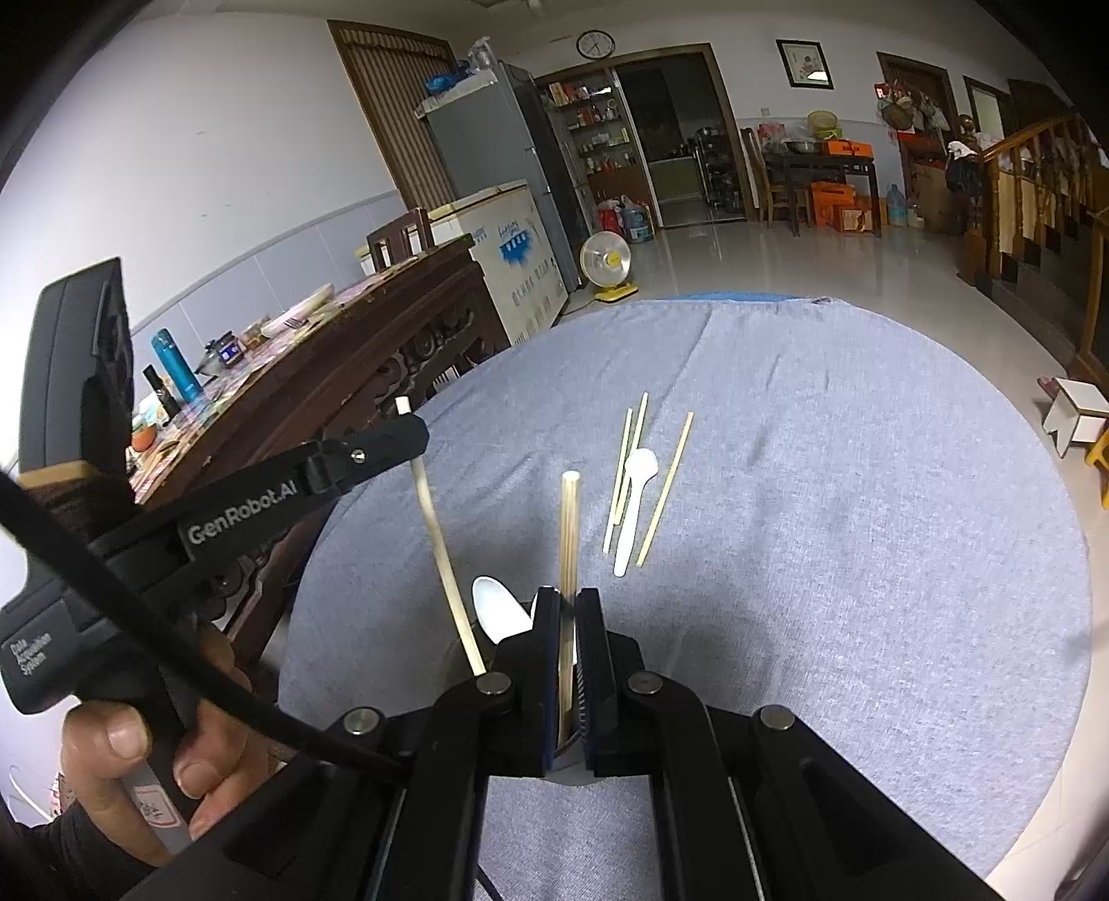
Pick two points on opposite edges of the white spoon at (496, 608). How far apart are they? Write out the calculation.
Actual size: about 1.7 cm
Opposite edges: (479, 622), (513, 595)
Size in the image = sqrt((513 - 479)^2 + (622 - 595)^2) = 43 px
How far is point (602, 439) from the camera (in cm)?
44.5
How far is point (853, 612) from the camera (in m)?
0.229
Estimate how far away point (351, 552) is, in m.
0.440
